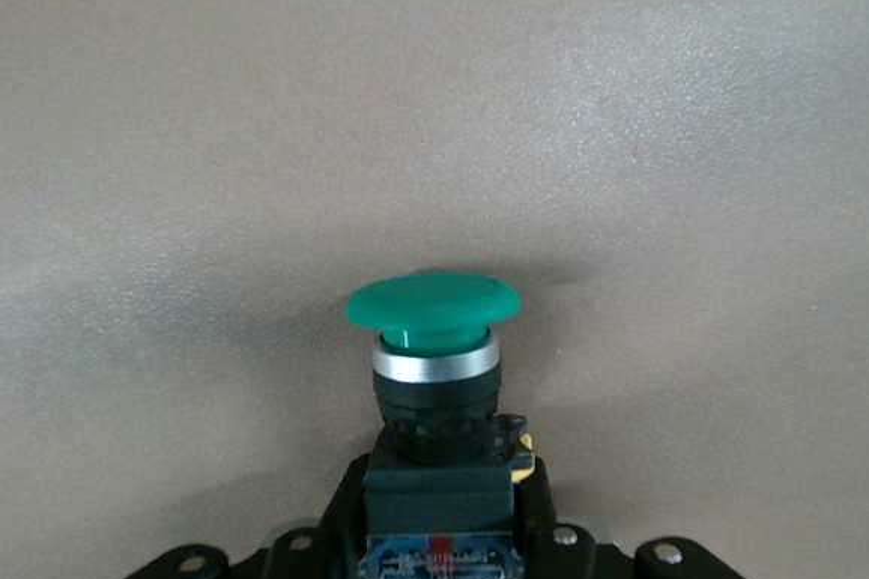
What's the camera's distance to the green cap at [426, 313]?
12.5 centimetres

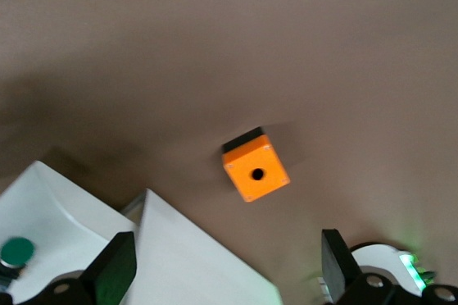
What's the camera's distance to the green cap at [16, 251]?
41.4 centimetres

